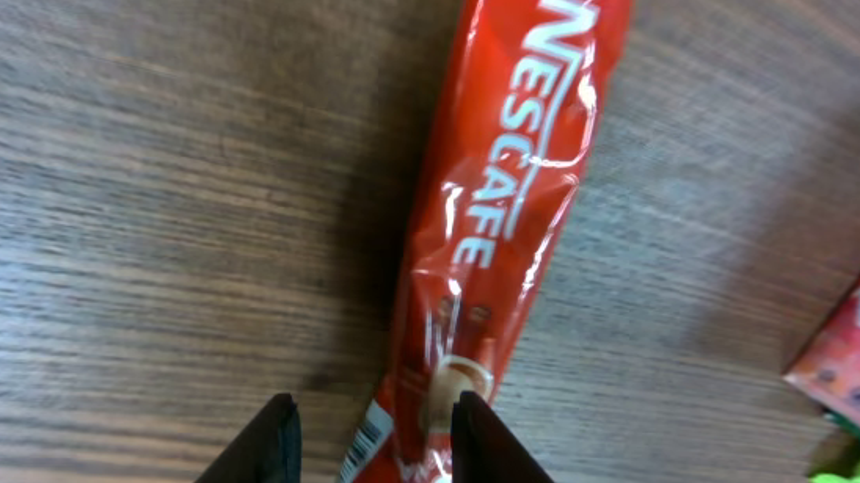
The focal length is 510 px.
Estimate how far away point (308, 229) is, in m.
0.096
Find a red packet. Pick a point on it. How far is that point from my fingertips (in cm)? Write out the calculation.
Where the fingertips would meet: pixel (374, 420), depth ~ 9.5 cm
Red packet: pixel (540, 35), depth ~ 7.9 cm
Forward = object depth - fingertip depth = 7.9 - 9.5 = -1.6 cm
Right of the fingertips ~ 2.6 cm
Down from the fingertips ~ -6.5 cm
Distance = sqrt(forward**2 + right**2 + down**2) = sqrt((-1.6)**2 + 2.6**2 + (-6.5)**2) = 7.2 cm
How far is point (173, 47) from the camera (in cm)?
7.9
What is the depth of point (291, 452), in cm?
8.5
